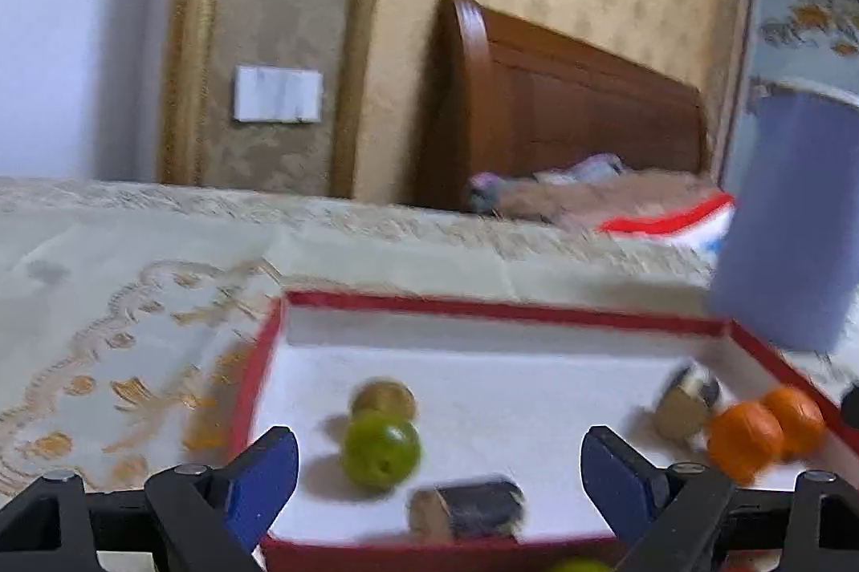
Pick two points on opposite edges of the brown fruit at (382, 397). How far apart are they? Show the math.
Actual size ≈ 2.8 cm
Edges: (354, 395), (415, 401)
Size in the image = √((415 − 354)² + (401 − 395)²) = 61 px
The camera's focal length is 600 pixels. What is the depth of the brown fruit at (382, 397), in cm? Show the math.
Distance = focal length × actual size ÷ size in the image = 600 × 2.8 ÷ 61 = 27.5 cm
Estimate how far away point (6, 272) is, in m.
0.372
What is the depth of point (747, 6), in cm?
298.1
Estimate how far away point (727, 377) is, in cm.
39.0
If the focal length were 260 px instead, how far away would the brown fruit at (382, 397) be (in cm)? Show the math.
Distance = focal length × actual size ÷ size in the image = 260 × 2.8 ÷ 61 = 11.9 cm
